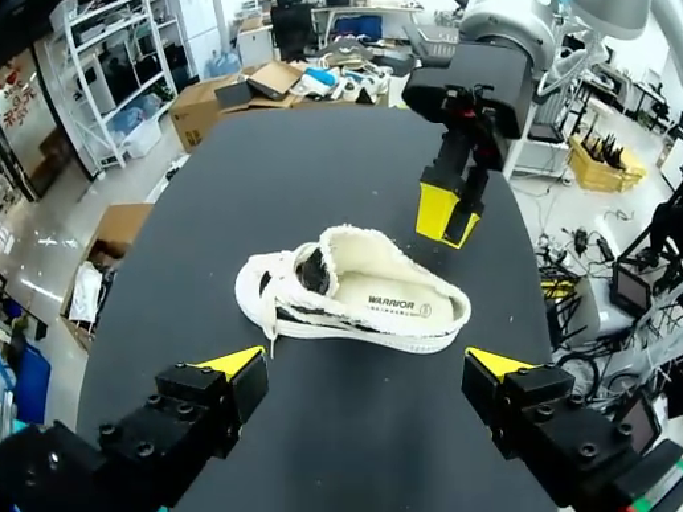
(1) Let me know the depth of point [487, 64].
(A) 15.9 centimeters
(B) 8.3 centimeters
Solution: (A) 15.9 centimeters
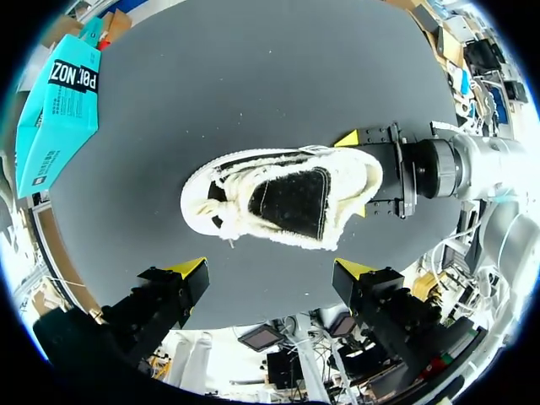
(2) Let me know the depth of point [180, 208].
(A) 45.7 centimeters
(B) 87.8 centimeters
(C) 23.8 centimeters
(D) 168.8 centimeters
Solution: (C) 23.8 centimeters
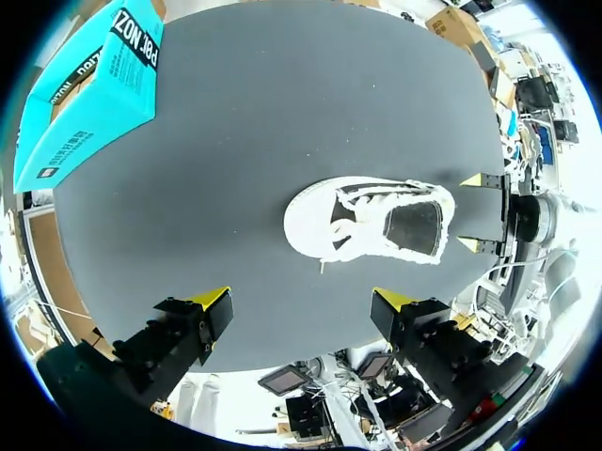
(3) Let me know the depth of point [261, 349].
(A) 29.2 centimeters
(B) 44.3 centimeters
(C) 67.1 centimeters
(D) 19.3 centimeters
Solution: (A) 29.2 centimeters
